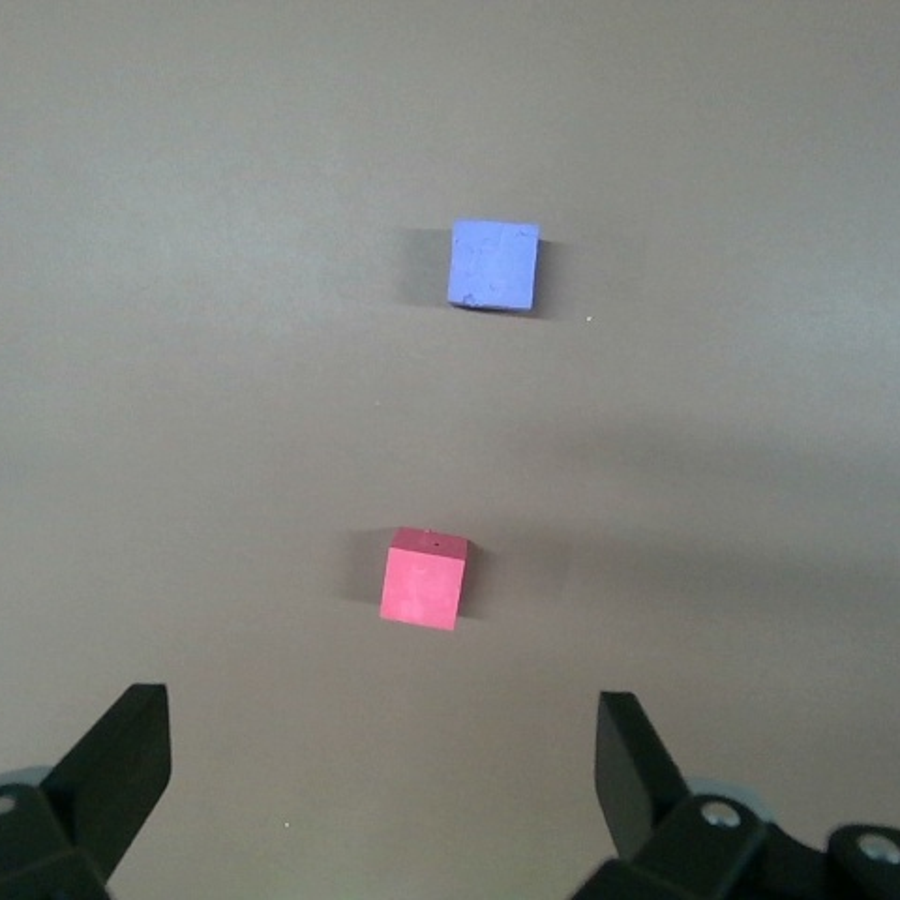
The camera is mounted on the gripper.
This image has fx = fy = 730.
To point directly at the purple-blue cube at <495, 265>, which way does the arm need to shift in the wrist camera view, upward or downward?
up

Looking at the image, is the purple-blue cube at <495, 265> situated on the gripper's left or right?
right

By how much, and which way, is the pinkish-red cube at <424, 580> off to the side of the gripper in millimeters? Digits only. Positive means left.
-6

Measured only along the gripper's pointing direction, how far away from the fingertips is the purple-blue cube at <495, 265> in millimeters? Digits only.
376

